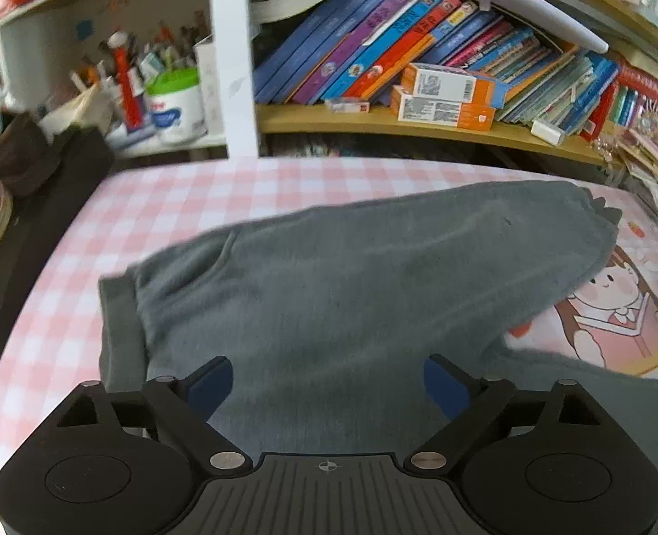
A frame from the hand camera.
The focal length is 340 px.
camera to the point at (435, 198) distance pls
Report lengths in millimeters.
347 mm

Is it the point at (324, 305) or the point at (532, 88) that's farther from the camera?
The point at (532, 88)

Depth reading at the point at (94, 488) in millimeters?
41 mm

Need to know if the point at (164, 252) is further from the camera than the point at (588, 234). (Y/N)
N

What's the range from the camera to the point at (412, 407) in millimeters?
183 mm

